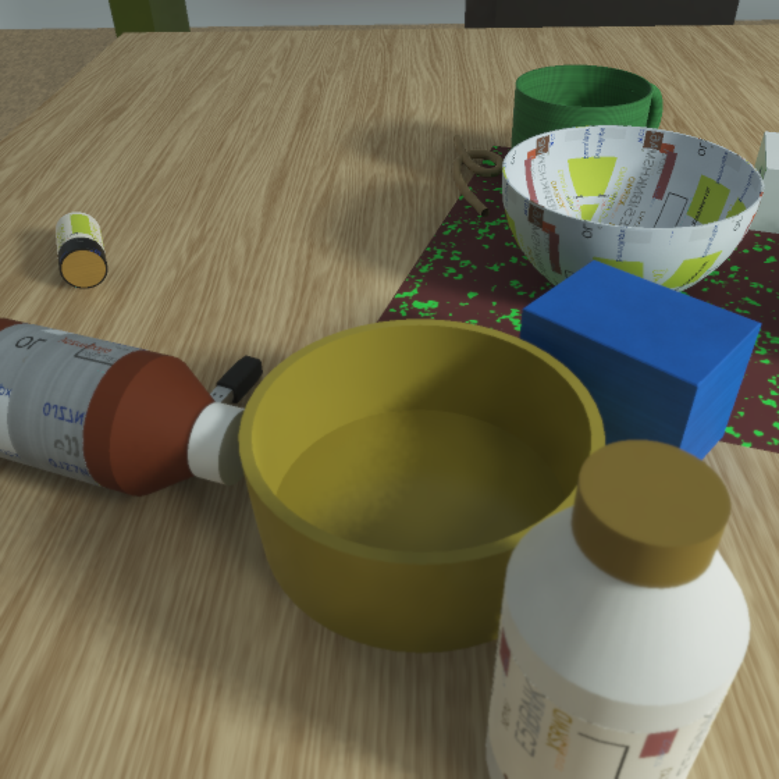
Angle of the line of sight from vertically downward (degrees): 51 deg
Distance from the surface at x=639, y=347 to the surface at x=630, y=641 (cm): 15.4 cm
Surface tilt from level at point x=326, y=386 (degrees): 88 deg
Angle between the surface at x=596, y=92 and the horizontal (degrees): 90 deg
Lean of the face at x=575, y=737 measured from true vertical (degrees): 0 deg
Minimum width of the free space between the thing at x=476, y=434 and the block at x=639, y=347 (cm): 0.5 cm
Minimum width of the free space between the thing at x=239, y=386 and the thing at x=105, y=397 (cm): 1.6 cm
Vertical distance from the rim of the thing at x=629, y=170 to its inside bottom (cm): 6.0 cm
